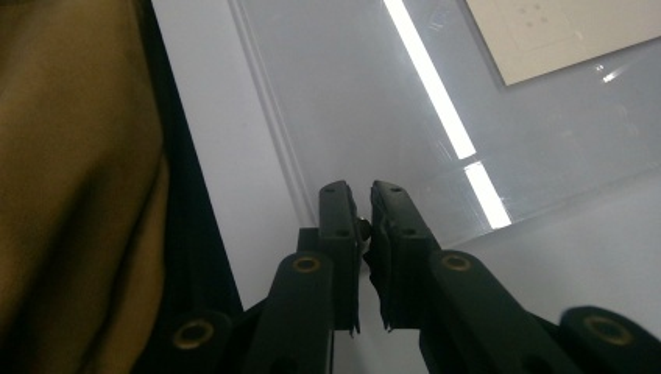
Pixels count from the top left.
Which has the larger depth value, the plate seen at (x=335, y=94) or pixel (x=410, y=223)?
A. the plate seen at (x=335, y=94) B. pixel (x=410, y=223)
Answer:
A
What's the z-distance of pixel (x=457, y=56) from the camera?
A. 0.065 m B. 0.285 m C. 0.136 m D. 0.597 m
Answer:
C
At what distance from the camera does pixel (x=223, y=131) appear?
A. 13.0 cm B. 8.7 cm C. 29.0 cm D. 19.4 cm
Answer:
A
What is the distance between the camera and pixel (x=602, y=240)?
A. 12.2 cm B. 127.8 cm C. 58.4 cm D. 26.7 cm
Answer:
A
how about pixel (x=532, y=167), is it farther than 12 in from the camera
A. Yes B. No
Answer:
B
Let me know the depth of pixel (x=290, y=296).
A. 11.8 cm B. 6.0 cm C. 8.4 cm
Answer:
B
